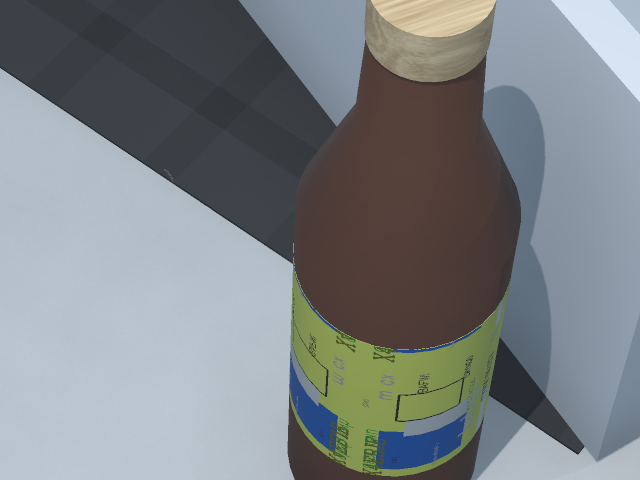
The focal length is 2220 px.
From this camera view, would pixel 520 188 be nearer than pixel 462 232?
No

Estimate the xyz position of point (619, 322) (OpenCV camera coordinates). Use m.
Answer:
(0.086, 0.024, 0.639)

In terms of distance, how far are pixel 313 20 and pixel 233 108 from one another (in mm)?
49

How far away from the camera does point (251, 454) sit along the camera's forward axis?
0.70m

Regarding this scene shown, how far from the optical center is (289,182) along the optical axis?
75.5 cm

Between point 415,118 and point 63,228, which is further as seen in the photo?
point 63,228

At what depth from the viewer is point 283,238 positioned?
74.3 cm

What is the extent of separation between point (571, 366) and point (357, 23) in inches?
5.07

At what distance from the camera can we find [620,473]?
701 millimetres

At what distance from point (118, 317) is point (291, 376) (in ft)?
0.31

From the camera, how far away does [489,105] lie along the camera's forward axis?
2.128 ft

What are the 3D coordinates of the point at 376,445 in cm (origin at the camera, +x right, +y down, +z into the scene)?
(1.6, 5.9, 63.8)

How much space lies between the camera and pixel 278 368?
0.72m

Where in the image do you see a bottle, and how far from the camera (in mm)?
(402, 257), 562 mm

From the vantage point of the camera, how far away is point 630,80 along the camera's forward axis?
0.57m

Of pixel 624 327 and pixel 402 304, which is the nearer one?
pixel 402 304

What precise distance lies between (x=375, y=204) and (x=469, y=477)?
163mm

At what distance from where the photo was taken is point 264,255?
0.74m
